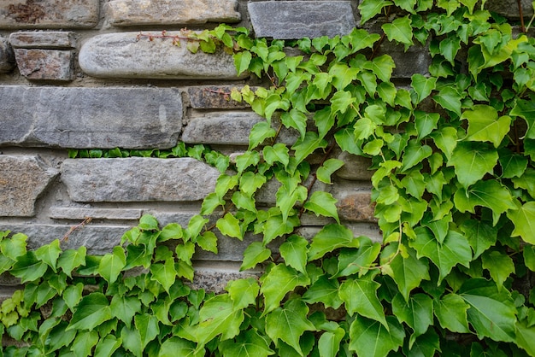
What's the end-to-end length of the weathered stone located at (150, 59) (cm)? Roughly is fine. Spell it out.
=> thirty-five centimetres
